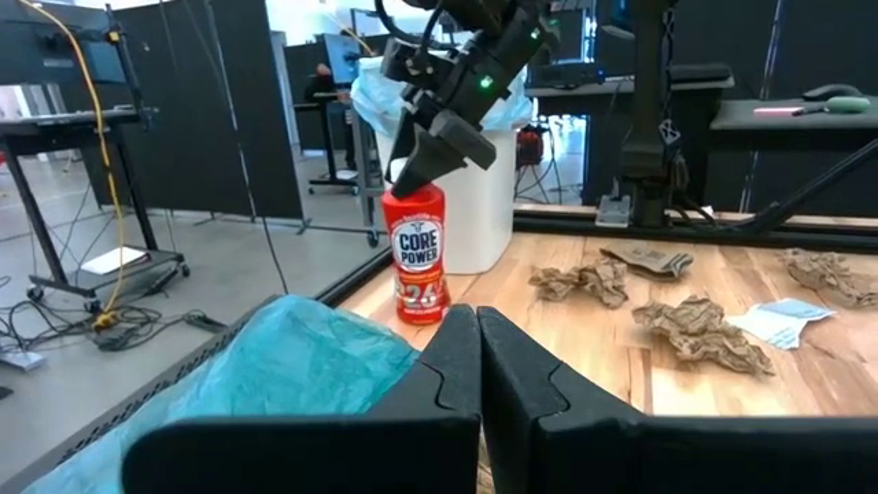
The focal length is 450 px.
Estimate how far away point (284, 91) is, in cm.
311.2
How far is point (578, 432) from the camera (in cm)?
5.0
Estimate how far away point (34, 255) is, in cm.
302.8
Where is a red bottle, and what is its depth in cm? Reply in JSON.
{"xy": [416, 257], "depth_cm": 46.7}
